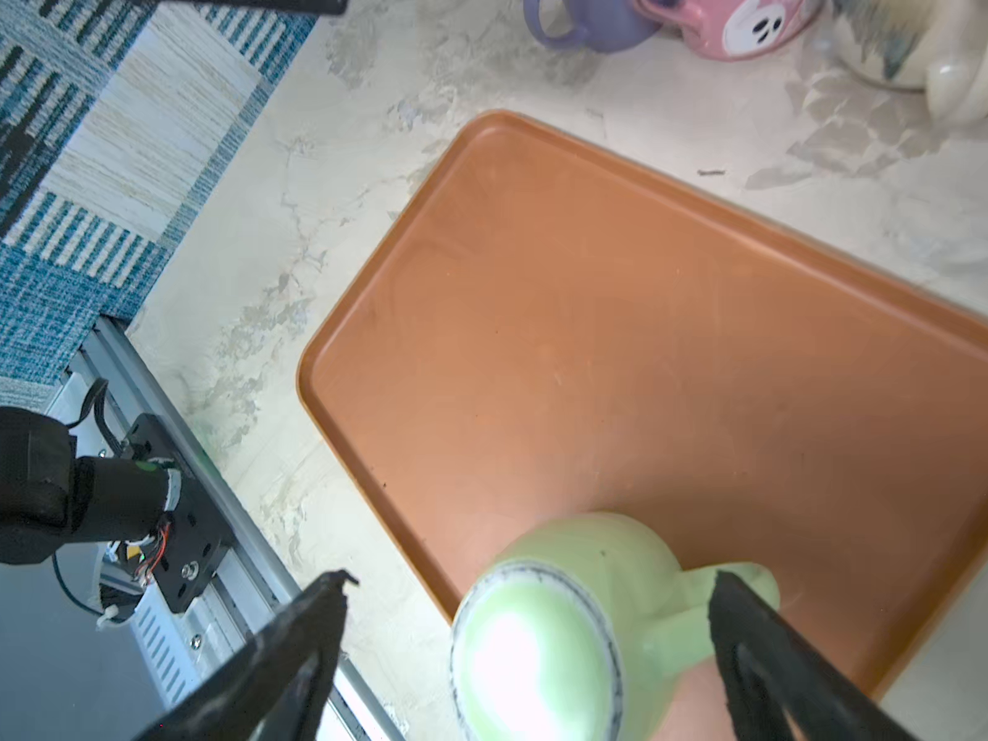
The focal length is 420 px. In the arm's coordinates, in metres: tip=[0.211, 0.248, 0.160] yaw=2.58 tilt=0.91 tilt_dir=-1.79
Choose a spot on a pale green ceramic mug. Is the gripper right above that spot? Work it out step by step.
Pale green ceramic mug: pixel (581, 619)
Going straight down, the gripper lands at: (568, 587)
Gap right in the picture ≈ 0.003 m
Gap up in the picture ≈ -0.007 m
Picture right, in the arm's axes = (cos(yaw), sin(yaw)) = (cos(2.58), sin(2.58)) = (-0.846, 0.533)
Picture up, in the arm's axes = (-sin(yaw), cos(yaw)) = (-0.533, -0.846)
Move = gap right * picture right + gap up * picture up = 0.003 * (-0.846, 0.533) + (-0.007) * (-0.533, -0.846) = (0.001, 0.008) m
New position = tip + move = (0.211, 0.248) + (0.001, 0.008) = (0.212, 0.256) m
Length of the move = sqrt(0.001^2 + 0.008^2) = 0.008 m
Lined up (within 0.02 m)? 0.008 < 0.02, so yes
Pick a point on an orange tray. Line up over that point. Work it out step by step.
Orange tray: pixel (586, 343)
Going straight down, the gripper lands at: (568, 587)
Gap right in the picture ≈ -0.016 m, after correcting for the viewing angle (in raw pixels, the point is right of the landing spot)
Gap up in the picture ≈ 0.117 m
Picture right, in the arm's axes = (cos(yaw), sin(yaw)) = (cos(2.58), sin(2.58)) = (-0.846, 0.533)
Picture up, in the arm's axes = (-sin(yaw), cos(yaw)) = (-0.533, -0.846)
Move = gap right * picture right + gap up * picture up = -0.016 * (-0.846, 0.533) + 0.117 * (-0.533, -0.846) = (-0.049, -0.108) m
New position = tip + move = (0.211, 0.248) + (-0.049, -0.108) = (0.162, 0.140) m
Length of the move = sqrt((-0.049)^2 + (-0.108)^2) = 0.119 m
Already lined up (within 0.02 m)? 0.119 >= 0.02, so no
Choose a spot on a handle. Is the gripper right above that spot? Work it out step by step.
Handle: pixel (677, 641)
Going straight down, the gripper lands at: (568, 587)
Gap right in the picture ≈ 0.027 m
Gap up in the picture ≈ -0.015 m
Picture right, in the arm's axes = (cos(yaw), sin(yaw)) = (cos(2.58), sin(2.58)) = (-0.846, 0.533)
Picture up, in the arm's axes = (-sin(yaw), cos(yaw)) = (-0.533, -0.846)
Move = gap right * picture right + gap up * picture up = 0.027 * (-0.846, 0.533) + (-0.015) * (-0.533, -0.846) = (-0.015, 0.027) m
New position = tip + move = (0.211, 0.248) + (-0.015, 0.027) = (0.196, 0.275) m
Length of the move = sqrt((-0.015)^2 + 0.027^2) = 0.031 m
Lined up (within 0.02 m)? 0.031 >= 0.02, so no
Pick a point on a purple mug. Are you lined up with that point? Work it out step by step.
Purple mug: pixel (611, 26)
Going straight down, the gripper lands at: (568, 587)
Gap right in the picture ≈ 0.024 m
Gap up in the picture ≈ 0.327 m
Picture right, in the arm's axes = (cos(yaw), sin(yaw)) = (cos(2.58), sin(2.58)) = (-0.846, 0.533)
Picture up, in the arm's axes = (-sin(yaw), cos(yaw)) = (-0.533, -0.846)
Move = gap right * picture right + gap up * picture up = 0.024 * (-0.846, 0.533) + 0.327 * (-0.533, -0.846) = (-0.195, -0.264) m
New position = tip + move = (0.211, 0.248) + (-0.195, -0.264) = (0.016, -0.016) m
Length of the move = sqrt((-0.195)^2 + (-0.264)^2) = 0.328 m
Lined up (within 0.02 m)? 0.328 >= 0.02, so no
